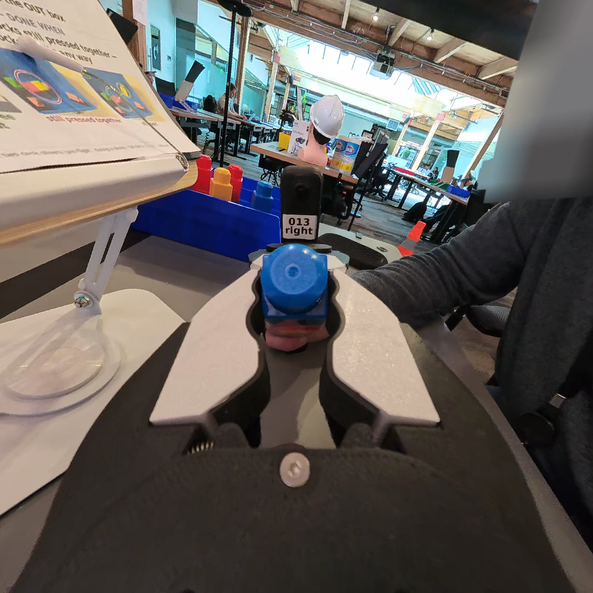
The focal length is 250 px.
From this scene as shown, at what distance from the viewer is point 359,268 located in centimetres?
57.3

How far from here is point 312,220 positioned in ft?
0.938

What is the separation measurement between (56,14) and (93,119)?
8.3 cm

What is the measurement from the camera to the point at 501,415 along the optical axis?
317 millimetres

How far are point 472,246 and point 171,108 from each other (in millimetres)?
3417

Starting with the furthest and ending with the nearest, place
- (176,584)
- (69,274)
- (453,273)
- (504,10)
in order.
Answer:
1. (504,10)
2. (453,273)
3. (69,274)
4. (176,584)

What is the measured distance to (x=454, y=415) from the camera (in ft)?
0.205

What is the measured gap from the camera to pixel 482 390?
1.140ft

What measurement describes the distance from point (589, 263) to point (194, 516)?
1.345ft

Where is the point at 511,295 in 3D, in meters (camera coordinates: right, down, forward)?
(1.633, -0.008, 1.888)

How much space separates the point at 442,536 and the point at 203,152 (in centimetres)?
498.0

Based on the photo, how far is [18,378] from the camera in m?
0.194

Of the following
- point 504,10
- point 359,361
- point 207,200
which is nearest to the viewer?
point 359,361

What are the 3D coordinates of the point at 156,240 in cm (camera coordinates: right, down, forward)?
(-24.5, -9.8, 43.6)

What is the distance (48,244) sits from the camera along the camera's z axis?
351 millimetres

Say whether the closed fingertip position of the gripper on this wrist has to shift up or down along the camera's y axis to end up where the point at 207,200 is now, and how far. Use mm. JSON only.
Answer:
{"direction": "up", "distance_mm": 141}

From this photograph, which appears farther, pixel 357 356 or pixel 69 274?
pixel 69 274

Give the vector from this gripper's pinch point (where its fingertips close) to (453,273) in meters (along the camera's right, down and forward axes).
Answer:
(0.267, -0.029, 0.280)

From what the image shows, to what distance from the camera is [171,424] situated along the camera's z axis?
2.39 inches

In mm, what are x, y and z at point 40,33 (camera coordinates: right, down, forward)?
(-156, -161, 152)

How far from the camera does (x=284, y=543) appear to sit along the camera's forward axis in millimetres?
40

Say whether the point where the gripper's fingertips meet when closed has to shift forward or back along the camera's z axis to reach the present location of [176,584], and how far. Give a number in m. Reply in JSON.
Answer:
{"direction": "back", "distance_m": 0.106}

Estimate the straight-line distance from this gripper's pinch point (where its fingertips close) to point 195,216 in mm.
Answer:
340

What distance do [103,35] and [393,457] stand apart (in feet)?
1.076

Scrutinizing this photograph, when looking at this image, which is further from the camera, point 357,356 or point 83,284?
point 83,284

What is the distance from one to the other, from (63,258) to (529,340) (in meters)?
0.630

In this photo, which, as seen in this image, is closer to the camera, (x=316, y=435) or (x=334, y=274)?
(x=334, y=274)
